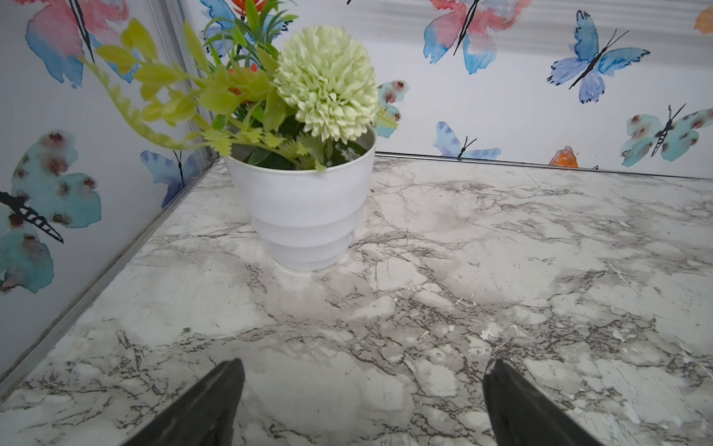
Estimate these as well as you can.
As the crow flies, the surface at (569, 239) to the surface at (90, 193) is 55.8cm.
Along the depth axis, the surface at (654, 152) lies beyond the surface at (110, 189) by 14.3cm.
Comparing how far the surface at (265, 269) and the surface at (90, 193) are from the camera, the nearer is the surface at (265, 269).
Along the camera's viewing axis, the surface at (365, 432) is 16.3cm out.
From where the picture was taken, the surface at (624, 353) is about 20.6cm away.
